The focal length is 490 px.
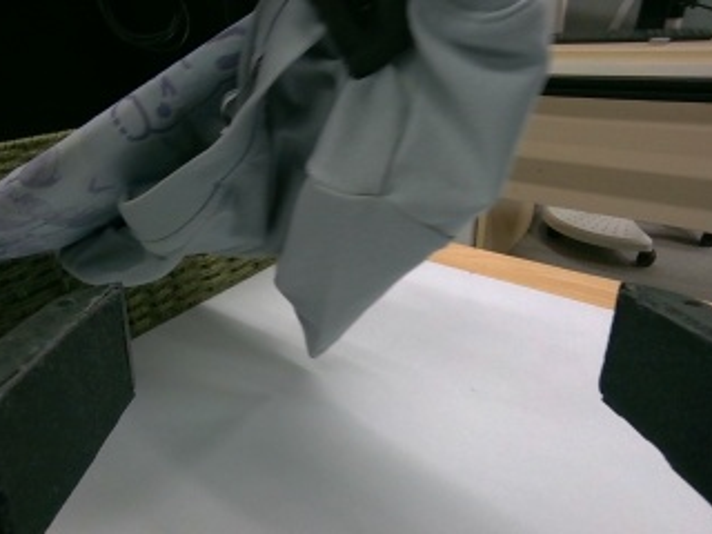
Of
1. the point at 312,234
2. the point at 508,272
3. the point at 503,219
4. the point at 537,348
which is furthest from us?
the point at 503,219

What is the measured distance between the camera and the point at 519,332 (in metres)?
0.367

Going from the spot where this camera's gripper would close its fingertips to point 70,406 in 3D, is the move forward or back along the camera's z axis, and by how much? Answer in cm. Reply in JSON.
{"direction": "back", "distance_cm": 4.3}

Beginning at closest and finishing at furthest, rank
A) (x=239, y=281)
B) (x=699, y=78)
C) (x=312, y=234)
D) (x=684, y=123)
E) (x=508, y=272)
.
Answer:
1. (x=312, y=234)
2. (x=239, y=281)
3. (x=508, y=272)
4. (x=699, y=78)
5. (x=684, y=123)

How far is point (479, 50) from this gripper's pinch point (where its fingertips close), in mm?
105

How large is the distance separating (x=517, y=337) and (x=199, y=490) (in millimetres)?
241

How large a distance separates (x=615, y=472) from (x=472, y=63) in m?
0.217

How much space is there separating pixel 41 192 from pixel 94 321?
6.07 inches

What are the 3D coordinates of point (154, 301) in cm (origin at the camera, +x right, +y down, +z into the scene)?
(-15.7, 2.7, 36.6)

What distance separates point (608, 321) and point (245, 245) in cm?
28.9

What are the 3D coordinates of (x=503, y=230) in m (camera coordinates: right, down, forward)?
(0.504, -0.126, 1.699)

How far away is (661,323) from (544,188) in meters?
1.380

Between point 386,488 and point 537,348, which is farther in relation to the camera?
point 537,348

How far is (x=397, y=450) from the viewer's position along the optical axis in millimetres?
266

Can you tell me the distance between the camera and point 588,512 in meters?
0.235

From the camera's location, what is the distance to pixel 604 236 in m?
1.717

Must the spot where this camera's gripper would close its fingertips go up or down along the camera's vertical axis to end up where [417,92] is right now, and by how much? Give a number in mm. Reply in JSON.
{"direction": "up", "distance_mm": 69}

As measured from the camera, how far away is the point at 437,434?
0.277 metres

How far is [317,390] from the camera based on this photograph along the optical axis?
0.309m

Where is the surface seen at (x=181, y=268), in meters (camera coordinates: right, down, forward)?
(-0.141, 0.001, 0.380)

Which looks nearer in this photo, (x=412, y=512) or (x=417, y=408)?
(x=412, y=512)

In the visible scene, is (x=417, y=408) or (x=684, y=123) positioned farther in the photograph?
(x=684, y=123)

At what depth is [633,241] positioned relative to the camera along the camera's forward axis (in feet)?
5.511

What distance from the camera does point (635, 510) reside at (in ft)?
0.776

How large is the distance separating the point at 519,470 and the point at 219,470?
15.7 centimetres

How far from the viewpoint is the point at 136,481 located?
0.245 meters

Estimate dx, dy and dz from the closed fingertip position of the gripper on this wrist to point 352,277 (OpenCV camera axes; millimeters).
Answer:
(-3, -2, 101)
